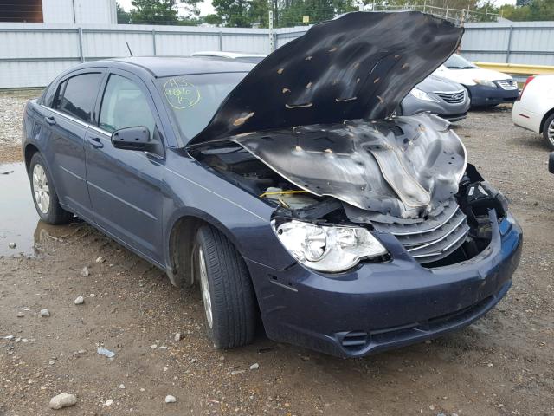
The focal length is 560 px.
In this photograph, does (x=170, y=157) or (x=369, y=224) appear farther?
(x=170, y=157)

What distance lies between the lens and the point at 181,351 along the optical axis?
3326mm

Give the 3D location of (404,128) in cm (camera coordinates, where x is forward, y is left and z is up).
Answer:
(392, -89, 55)

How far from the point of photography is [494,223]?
3.38 meters

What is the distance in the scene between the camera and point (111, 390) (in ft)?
9.73

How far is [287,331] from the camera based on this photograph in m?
2.82

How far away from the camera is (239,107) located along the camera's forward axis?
3.34 metres

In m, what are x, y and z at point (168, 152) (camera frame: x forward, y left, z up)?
(3.52, 0.68, 0.34)

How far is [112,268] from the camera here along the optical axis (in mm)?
4523

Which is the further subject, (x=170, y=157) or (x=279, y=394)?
(x=170, y=157)

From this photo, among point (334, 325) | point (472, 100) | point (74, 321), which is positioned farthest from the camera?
point (472, 100)

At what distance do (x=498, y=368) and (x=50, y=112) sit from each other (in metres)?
4.23

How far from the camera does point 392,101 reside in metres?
4.12

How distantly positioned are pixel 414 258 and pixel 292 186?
0.81m

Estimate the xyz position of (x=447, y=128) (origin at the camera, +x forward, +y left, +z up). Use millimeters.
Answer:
(4180, -1261, 587)

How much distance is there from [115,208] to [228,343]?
1463mm

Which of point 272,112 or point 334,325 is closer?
point 334,325

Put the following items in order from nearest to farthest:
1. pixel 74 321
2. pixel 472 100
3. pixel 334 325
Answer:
pixel 334 325 < pixel 74 321 < pixel 472 100

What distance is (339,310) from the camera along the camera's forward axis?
8.63 feet

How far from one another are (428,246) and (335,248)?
1.80 ft

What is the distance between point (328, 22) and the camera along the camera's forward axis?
305cm

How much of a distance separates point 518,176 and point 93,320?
5776 millimetres

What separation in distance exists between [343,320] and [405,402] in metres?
0.60
